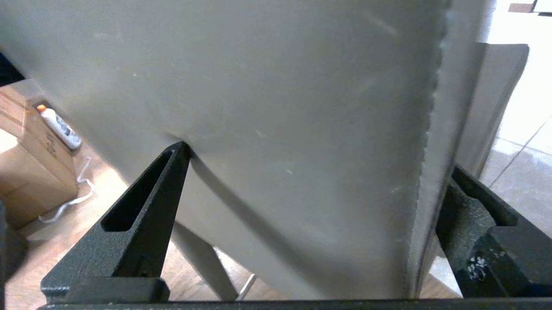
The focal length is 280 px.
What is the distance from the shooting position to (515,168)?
84.9cm

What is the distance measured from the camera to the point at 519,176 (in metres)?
0.822

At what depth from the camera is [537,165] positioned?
84.0cm

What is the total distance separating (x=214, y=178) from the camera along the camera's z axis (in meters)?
0.152

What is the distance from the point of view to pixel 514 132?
955 millimetres

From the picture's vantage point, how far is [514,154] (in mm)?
887

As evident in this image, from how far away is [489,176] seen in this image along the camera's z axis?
0.853 meters

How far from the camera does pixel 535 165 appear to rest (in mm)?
841

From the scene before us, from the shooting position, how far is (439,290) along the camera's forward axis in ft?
2.114
